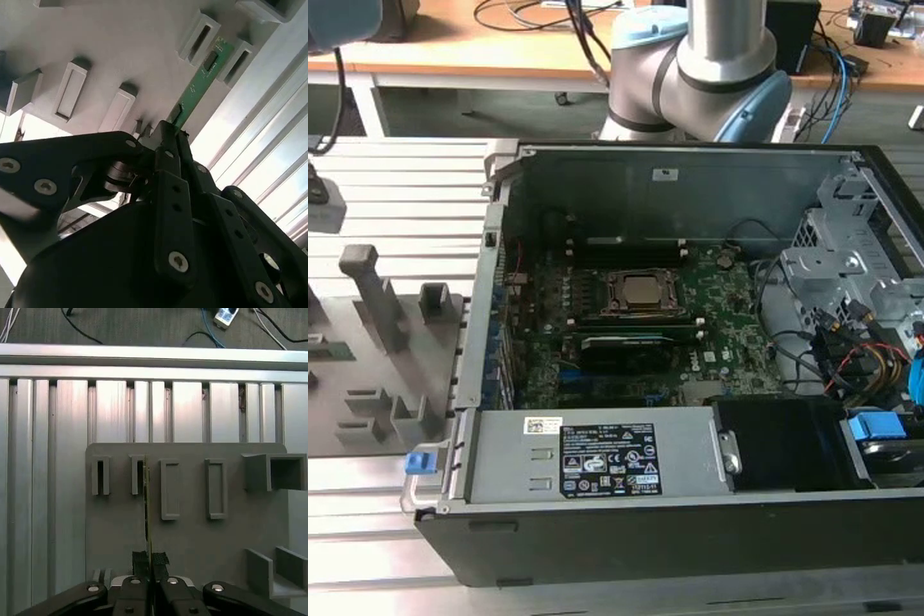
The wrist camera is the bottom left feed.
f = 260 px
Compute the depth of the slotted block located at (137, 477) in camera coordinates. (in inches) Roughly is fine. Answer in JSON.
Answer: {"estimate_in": 10}
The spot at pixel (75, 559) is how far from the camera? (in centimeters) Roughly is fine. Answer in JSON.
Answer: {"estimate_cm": 25}
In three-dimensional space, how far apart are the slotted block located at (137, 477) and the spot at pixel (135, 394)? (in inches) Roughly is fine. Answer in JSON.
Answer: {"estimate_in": 3}
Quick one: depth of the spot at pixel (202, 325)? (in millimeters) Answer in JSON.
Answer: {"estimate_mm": 1154}
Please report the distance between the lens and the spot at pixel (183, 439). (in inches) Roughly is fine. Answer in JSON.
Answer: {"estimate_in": 11}
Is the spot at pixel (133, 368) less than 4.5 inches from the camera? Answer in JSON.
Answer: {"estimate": false}
